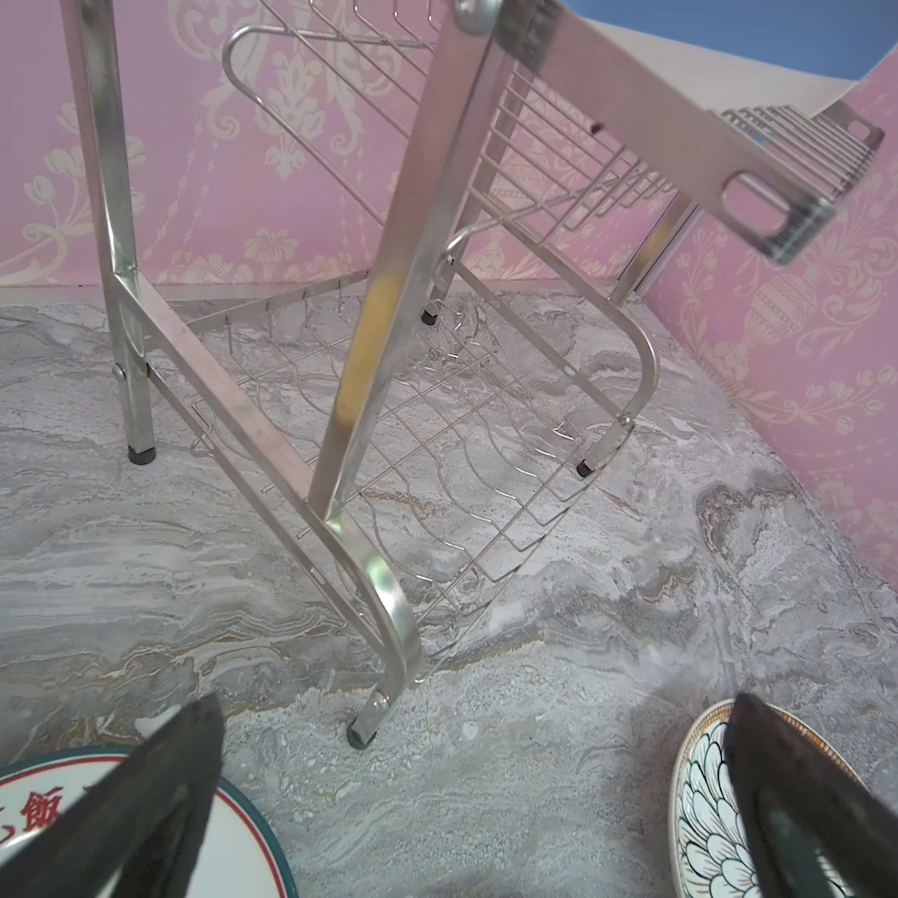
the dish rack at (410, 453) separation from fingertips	362 mm
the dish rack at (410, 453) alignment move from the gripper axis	50 mm to the left, 133 mm down
